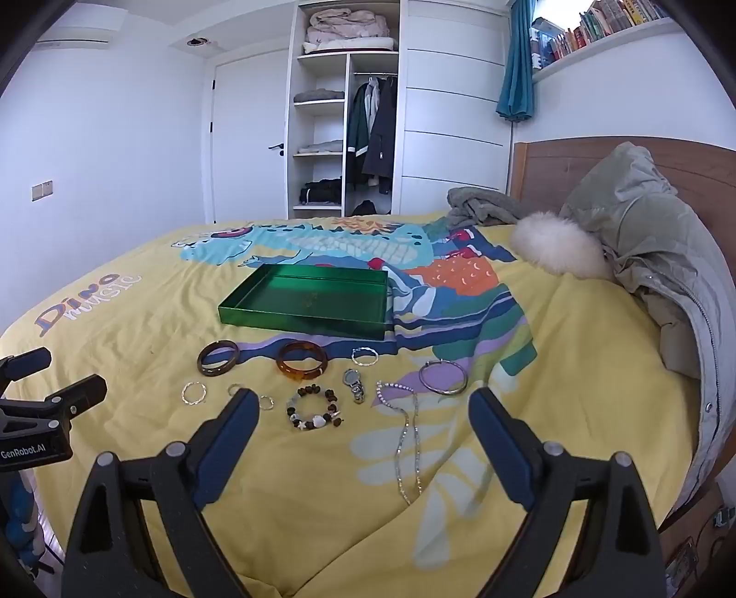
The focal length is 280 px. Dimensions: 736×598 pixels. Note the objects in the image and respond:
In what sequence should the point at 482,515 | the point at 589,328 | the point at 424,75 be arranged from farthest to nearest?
the point at 424,75 → the point at 589,328 → the point at 482,515

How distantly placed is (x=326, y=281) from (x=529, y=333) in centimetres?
44.4

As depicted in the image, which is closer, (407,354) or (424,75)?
(407,354)

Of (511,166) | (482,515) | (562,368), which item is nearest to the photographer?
(482,515)

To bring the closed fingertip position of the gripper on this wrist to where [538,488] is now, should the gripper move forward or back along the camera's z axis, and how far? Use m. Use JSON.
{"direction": "back", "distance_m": 0.074}

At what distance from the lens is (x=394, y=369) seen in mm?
395

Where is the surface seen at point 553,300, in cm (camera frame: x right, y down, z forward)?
(28.9, -1.4, 36.3)

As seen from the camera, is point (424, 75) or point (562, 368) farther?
point (424, 75)

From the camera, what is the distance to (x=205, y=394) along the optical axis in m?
0.33

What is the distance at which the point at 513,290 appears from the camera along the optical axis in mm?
476

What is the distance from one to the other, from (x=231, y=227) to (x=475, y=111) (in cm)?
156.9

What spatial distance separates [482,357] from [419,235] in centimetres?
74.4

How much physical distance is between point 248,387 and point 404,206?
1592mm

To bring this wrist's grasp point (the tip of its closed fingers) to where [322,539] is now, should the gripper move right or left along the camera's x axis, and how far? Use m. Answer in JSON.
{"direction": "left", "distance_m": 0.038}

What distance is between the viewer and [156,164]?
1610 mm

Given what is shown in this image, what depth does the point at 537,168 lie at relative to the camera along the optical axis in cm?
104.0

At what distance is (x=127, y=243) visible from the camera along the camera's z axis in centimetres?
151.4

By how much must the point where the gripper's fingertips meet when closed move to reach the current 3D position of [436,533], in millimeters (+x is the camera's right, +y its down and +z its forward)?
(62, 158, 53)

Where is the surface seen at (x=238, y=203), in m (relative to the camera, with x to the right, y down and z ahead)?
(-1.202, -1.014, 2.361)

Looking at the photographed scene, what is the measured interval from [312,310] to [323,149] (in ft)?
5.23

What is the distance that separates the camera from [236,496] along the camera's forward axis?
0.691 ft

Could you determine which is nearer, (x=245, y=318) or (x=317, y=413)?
(x=317, y=413)

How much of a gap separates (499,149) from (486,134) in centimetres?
13.0

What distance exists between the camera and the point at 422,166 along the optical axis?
155.5 centimetres

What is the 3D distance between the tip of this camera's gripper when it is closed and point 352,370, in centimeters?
26.8

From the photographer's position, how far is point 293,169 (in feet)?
5.72

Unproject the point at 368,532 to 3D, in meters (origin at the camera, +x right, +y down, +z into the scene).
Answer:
(0.003, 0.198, 0.194)
